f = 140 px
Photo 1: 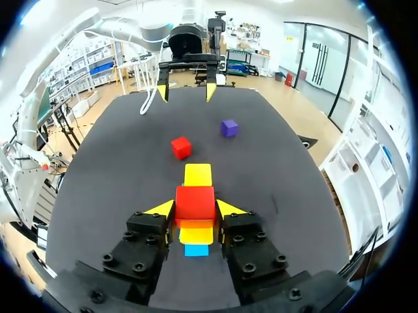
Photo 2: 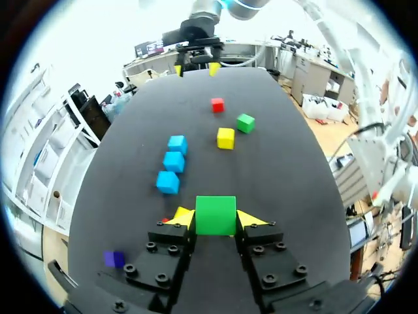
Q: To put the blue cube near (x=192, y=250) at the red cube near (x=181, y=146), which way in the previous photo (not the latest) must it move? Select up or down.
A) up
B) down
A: A
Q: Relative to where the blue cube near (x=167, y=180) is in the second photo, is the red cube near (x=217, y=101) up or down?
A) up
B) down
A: A
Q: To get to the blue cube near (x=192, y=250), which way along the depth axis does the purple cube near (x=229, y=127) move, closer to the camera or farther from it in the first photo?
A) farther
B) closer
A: B
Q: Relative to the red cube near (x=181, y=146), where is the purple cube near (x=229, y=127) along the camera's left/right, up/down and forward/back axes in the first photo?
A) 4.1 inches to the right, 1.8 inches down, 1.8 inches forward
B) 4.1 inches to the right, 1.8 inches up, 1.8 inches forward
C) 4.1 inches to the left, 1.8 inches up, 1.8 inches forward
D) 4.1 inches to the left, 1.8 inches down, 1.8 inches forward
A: B
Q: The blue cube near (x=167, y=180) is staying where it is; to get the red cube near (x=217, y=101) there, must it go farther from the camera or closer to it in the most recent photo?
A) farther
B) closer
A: B
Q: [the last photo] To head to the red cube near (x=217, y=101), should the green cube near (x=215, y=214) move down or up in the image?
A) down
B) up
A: B
